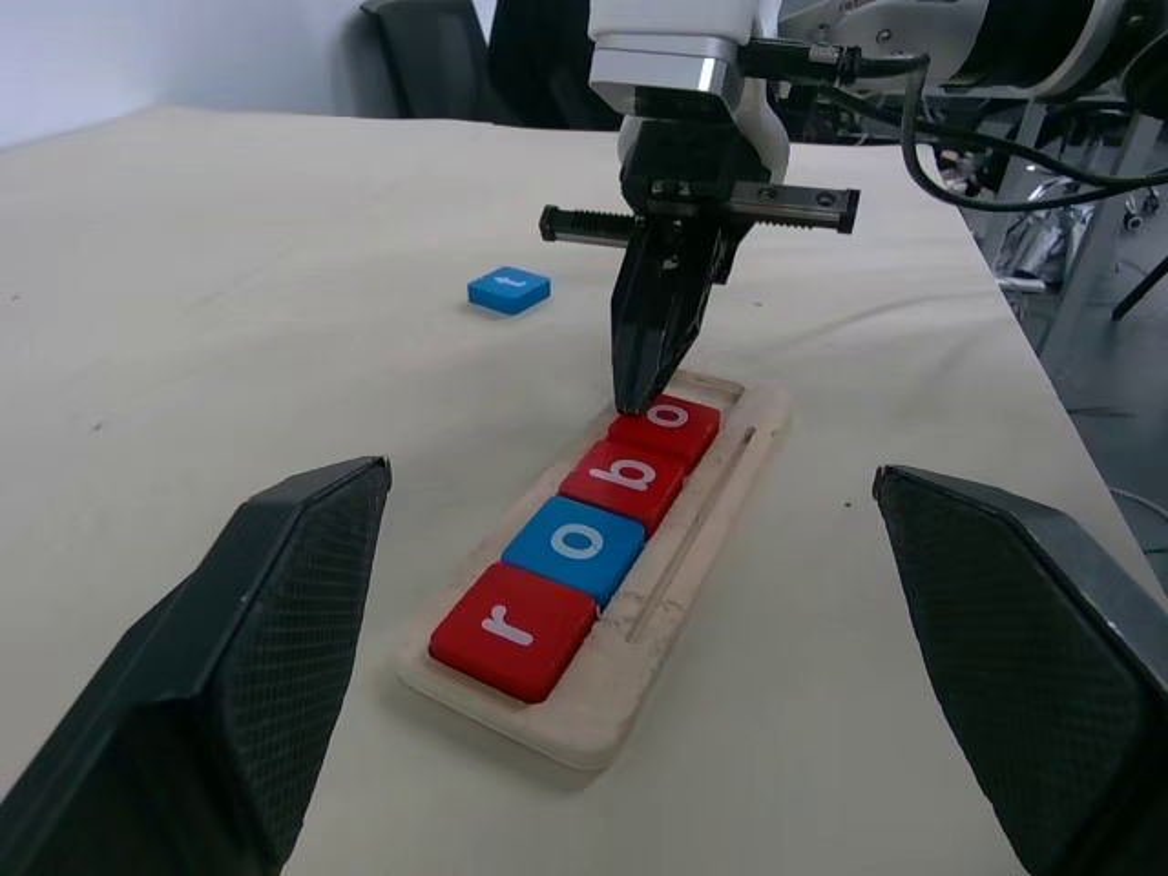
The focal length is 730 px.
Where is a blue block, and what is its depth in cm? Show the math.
Position in the image: (577, 546)
Edge pixels: (530, 523), (629, 569)
Apparent span = √((629 − 530)² + (569 − 523)²) = 109 px
True span ≈ 3.4 cm
Depth = focal length × true span / apparent span = 730 × 3.4 / 109 = 22.8 cm
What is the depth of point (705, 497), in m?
0.241
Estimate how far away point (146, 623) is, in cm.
6.4
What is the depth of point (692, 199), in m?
0.239
